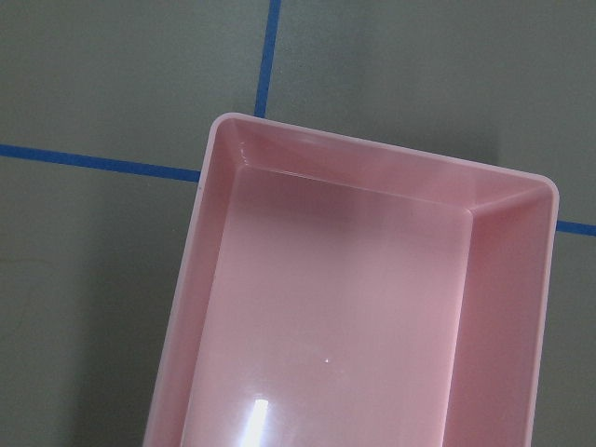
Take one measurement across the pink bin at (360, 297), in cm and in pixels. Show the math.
Actual size ~ 24.9 cm
Edge pixels: (179, 277), (540, 351)
Size in pixels = sqrt((540 - 179)**2 + (351 - 277)**2) = 369 px
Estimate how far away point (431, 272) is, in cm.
38.9
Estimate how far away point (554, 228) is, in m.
0.30
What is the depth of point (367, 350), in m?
0.38
